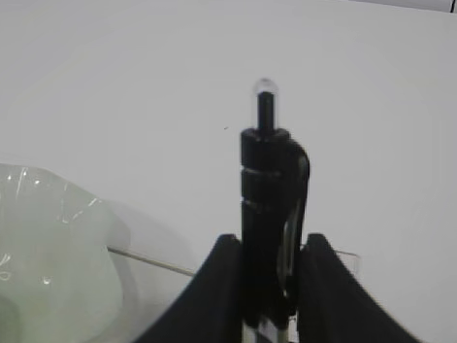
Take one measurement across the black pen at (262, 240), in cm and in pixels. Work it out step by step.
Actual size ≈ 1.4 cm
Endpoints: (242, 240), (301, 241)
Size in pixels = √((301 - 242)² + (241 - 240)²) = 59 px
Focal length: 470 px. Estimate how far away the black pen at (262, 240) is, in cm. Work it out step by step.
Distance = focal length · actual size / size in pixels = 470 · 1.4 / 59 = 11.2 cm
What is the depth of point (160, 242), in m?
0.34
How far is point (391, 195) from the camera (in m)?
0.39
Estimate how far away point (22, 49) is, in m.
0.60
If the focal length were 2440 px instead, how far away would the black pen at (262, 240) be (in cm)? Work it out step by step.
Distance = focal length · actual size / size in pixels = 2440 · 1.4 / 59 = 57.9 cm
